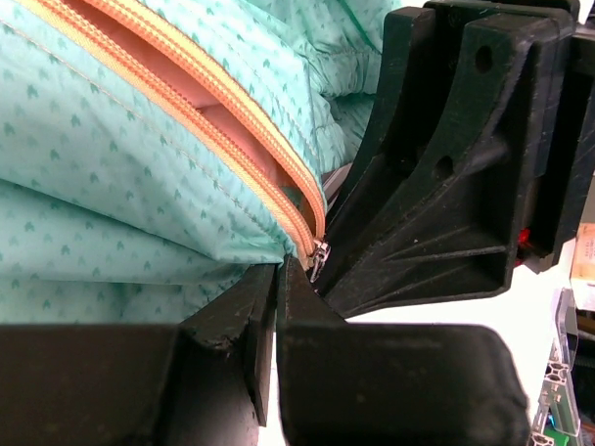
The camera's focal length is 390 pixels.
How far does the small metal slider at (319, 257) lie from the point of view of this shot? The depth is 15.4 cm.
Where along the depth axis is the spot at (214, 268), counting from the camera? 13.4 cm.
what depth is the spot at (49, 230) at Approximately 11.0 cm.
